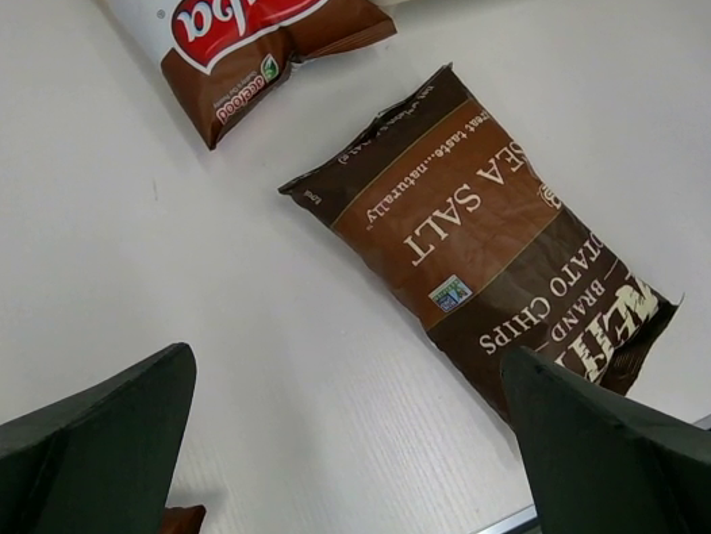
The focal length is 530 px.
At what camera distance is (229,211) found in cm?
40.1

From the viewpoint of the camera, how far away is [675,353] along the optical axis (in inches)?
16.14

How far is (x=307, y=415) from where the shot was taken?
365 millimetres

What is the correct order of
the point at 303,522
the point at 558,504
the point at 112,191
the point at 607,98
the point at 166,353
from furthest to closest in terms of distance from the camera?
the point at 607,98 → the point at 112,191 → the point at 303,522 → the point at 166,353 → the point at 558,504

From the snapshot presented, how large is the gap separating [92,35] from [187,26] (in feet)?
0.39

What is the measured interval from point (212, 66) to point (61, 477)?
13.25 inches

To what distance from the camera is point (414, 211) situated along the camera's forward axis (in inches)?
13.69

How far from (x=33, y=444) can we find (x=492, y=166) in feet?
1.07

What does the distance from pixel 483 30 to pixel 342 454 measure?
0.38m

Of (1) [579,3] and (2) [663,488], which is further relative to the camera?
(1) [579,3]

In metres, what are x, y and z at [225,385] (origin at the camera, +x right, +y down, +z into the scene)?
(-0.091, 0.083, 0.364)

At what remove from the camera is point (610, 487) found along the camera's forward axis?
0.09 meters

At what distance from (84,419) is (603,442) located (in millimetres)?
90

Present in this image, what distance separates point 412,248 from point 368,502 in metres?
0.18

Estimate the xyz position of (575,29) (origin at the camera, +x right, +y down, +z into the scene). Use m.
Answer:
(0.202, -0.218, 0.488)

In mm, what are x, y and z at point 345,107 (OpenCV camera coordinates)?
(-8, -130, 437)

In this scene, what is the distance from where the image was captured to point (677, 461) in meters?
0.07

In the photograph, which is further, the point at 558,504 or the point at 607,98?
the point at 607,98

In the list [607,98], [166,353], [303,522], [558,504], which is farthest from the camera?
[607,98]

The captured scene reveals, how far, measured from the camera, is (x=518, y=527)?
360 millimetres

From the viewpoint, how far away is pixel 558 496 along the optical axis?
10.9 cm

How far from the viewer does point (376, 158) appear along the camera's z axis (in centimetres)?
35.6

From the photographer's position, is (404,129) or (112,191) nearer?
(404,129)
